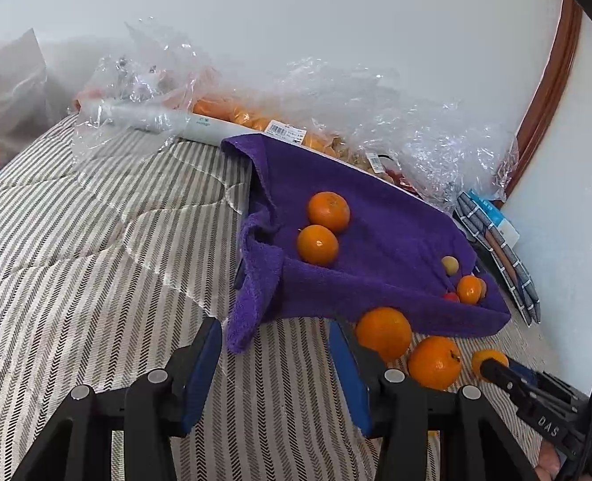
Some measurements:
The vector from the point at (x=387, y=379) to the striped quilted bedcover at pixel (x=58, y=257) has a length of 19 cm.
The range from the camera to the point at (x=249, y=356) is 14 cm.
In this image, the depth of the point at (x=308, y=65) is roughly 39 cm.
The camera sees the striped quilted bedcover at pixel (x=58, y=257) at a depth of 13 cm.
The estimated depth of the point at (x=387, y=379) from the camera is 7 cm.
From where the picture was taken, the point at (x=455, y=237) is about 37 cm away.
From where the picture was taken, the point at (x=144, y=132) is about 28 cm away.
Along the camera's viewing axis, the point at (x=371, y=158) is 42 cm out.
